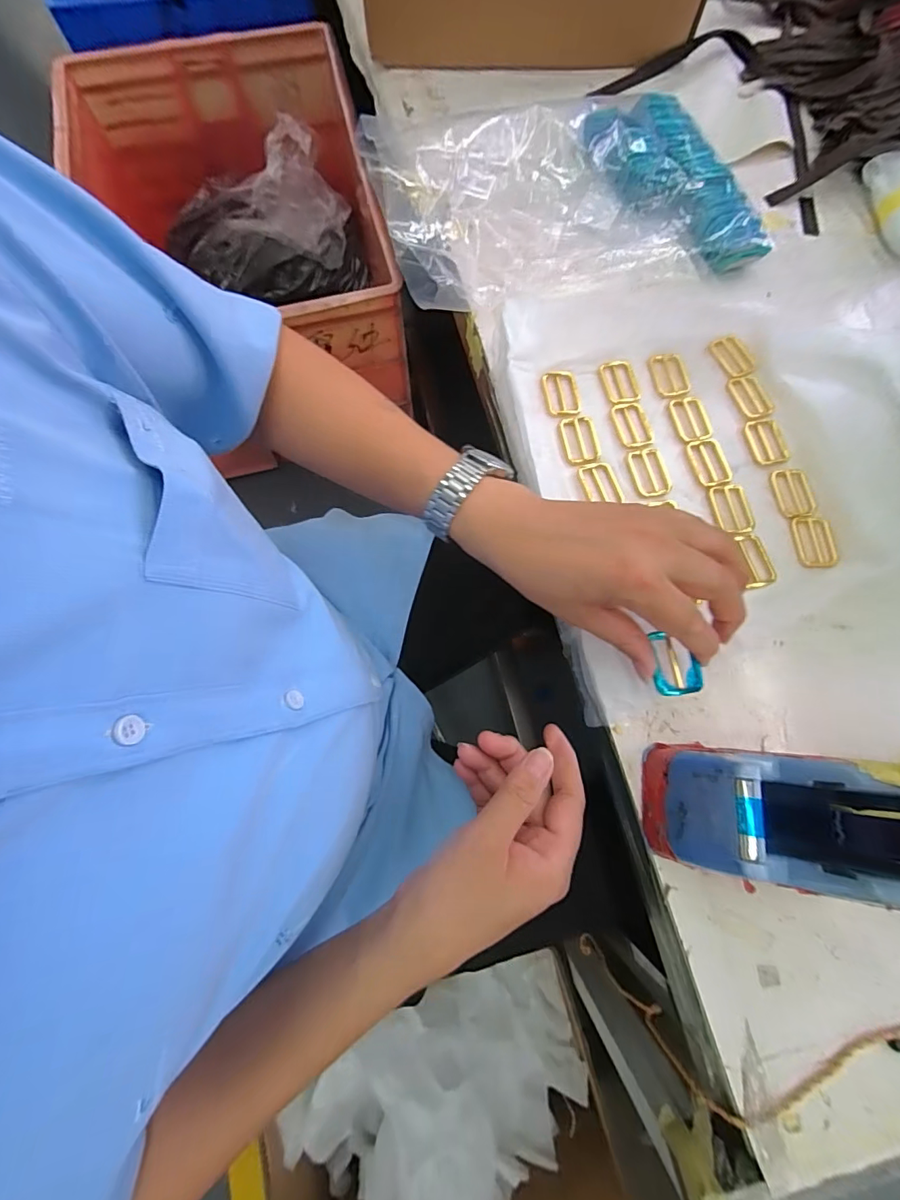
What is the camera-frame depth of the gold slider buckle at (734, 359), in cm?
43.7
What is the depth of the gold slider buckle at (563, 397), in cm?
41.9
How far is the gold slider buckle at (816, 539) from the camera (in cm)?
38.2
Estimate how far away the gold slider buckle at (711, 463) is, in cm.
40.2
